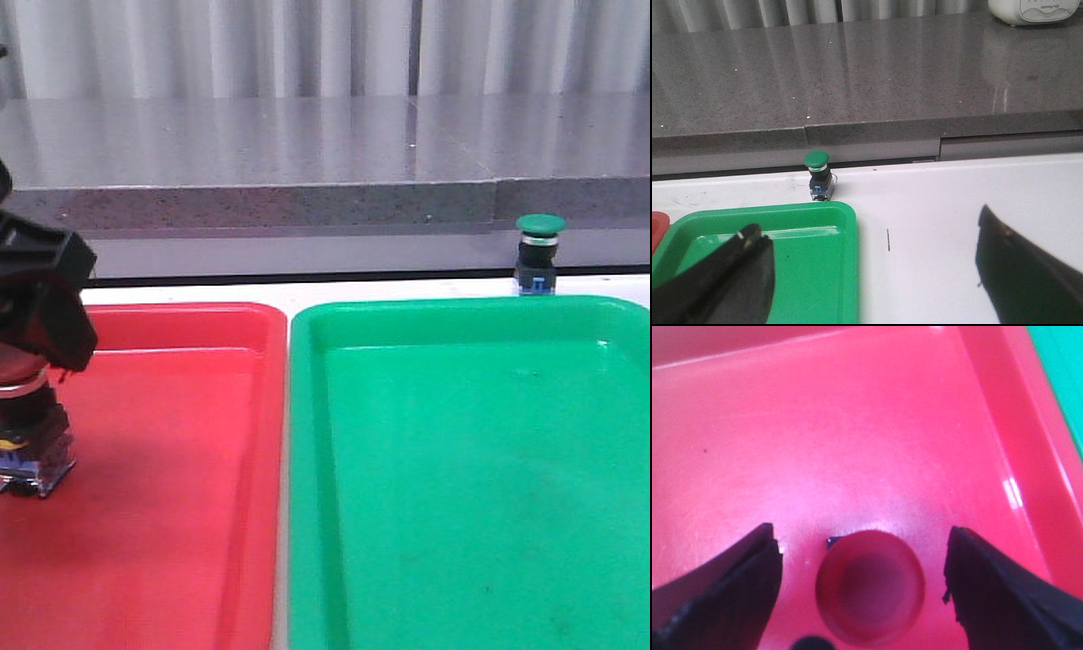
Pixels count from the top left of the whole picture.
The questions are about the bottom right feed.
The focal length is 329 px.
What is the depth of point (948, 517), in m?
0.200
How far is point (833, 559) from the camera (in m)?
0.115
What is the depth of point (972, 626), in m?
0.098
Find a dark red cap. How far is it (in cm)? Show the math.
Pixel: (871, 589)
Endpoints: (815, 588), (924, 588)
Size in pixels = 924 - 815 = 109 px
Real size ≈ 4.0 cm
Depth = focal length * real size / size in pixels = 329 * 4.0 / 109 = 12.1 cm
